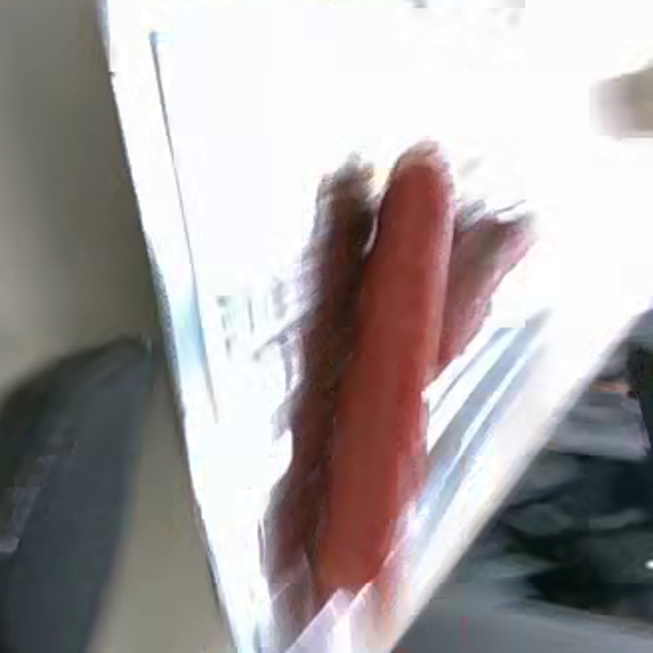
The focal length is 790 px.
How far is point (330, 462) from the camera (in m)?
0.137
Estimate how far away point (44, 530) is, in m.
0.064
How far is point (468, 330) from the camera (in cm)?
17.4
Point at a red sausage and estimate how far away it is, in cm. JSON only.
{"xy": [380, 430], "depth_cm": 13.5}
